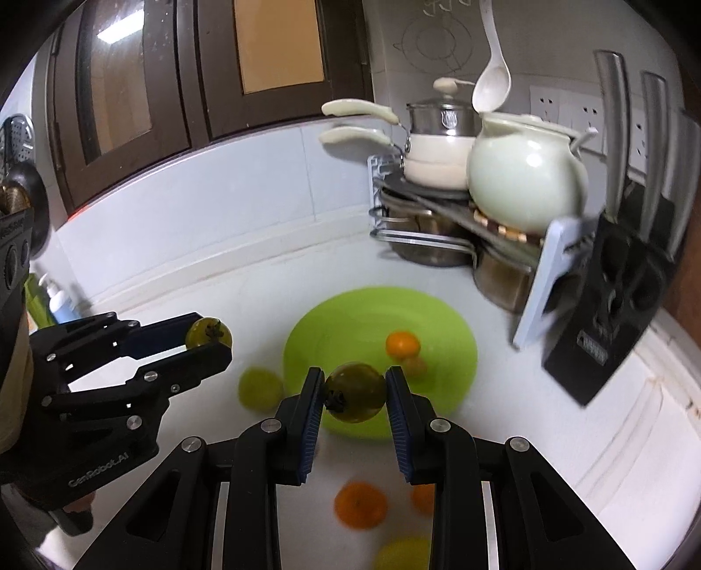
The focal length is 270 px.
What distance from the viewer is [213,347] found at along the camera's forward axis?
0.406 feet

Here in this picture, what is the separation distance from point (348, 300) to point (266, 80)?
48.0 cm

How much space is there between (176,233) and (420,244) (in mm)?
456

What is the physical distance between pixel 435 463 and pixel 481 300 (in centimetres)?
35.4

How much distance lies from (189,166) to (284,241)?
0.249 m

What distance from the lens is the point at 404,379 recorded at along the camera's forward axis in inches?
4.17

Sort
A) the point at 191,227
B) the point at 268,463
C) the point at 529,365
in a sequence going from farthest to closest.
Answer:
the point at 191,227, the point at 529,365, the point at 268,463

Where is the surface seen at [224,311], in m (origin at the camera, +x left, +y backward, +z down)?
(0.215, -0.412, 0.016)

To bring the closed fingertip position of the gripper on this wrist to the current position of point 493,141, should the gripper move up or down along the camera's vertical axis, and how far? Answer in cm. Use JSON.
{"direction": "up", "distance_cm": 20.2}

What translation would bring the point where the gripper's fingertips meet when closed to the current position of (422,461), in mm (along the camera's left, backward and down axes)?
(-19, 63, 10)

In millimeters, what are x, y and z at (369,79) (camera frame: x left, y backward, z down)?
(-32, -446, -487)

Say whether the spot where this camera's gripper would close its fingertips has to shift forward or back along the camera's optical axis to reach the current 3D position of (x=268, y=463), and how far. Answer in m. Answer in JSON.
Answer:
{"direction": "back", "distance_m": 0.067}

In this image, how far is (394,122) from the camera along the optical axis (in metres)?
0.371

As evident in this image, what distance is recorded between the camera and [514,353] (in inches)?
11.44

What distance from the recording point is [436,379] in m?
0.269

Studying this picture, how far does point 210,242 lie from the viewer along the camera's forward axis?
1.572ft

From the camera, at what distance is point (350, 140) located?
0.463m

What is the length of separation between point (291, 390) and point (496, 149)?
0.328 meters

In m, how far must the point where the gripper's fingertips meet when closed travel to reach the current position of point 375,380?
0.019

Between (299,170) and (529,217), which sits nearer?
(529,217)

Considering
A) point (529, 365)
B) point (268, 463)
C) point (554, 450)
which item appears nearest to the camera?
point (268, 463)

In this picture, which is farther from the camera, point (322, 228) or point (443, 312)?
point (322, 228)

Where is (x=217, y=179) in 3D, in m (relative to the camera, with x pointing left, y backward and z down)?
(0.253, -0.418, -0.225)

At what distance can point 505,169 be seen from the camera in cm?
21.6

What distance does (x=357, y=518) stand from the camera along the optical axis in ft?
0.497

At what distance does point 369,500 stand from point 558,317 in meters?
0.327

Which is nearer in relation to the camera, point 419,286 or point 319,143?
point 419,286
